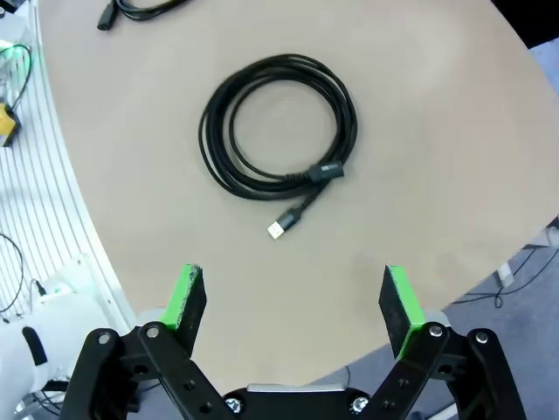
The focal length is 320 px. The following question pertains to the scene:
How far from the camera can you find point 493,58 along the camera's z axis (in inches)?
11.28

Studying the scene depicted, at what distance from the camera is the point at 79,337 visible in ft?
1.363

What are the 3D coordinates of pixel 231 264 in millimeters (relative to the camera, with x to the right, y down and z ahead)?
(-51, 50, 322)

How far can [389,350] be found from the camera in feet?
3.729

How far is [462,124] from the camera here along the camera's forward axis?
294mm

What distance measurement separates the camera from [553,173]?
0.278 m

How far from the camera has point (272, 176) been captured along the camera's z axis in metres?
0.304

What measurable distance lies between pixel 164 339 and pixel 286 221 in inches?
8.82

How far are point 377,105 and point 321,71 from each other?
2.67 inches

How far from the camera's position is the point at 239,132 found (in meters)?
0.322

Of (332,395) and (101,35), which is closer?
(332,395)

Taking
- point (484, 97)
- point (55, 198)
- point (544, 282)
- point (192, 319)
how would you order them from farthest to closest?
1. point (544, 282)
2. point (55, 198)
3. point (484, 97)
4. point (192, 319)

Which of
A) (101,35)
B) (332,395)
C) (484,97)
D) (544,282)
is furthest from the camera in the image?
(544,282)

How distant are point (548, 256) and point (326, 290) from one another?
4.526 ft

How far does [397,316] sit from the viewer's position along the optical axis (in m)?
0.113

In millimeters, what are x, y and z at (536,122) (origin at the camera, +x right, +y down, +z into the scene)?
(309, -112, 280)

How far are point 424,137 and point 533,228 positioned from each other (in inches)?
6.76

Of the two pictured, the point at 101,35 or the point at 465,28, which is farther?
the point at 101,35

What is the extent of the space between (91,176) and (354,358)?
1.230 ft

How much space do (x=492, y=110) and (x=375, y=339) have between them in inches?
11.23

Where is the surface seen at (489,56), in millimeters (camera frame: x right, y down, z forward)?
(251, -191, 287)

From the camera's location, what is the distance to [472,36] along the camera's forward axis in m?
0.289

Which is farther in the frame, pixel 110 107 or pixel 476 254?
pixel 110 107
